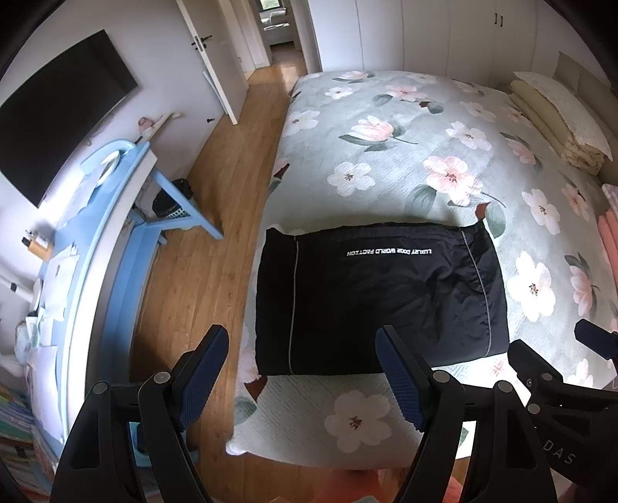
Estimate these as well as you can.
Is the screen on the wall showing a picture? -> No, it is dark.
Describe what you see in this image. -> A bedroom is seen from above, with a black piece of clothing laid flat on a bed with a flowered cover. To the left are a light blue desk covered with papers, a dark screen on the wall and an open white door. Black gripper fingers reach in from the bottom of the view.
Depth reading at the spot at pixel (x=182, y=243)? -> Roughly 59.4 in.
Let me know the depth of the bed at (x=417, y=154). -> Roughly 27.1 in.
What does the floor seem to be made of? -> Wood or wood-look planks
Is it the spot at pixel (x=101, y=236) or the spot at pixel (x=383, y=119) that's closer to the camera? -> The spot at pixel (x=101, y=236).
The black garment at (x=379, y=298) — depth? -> Roughly 17.5 in.
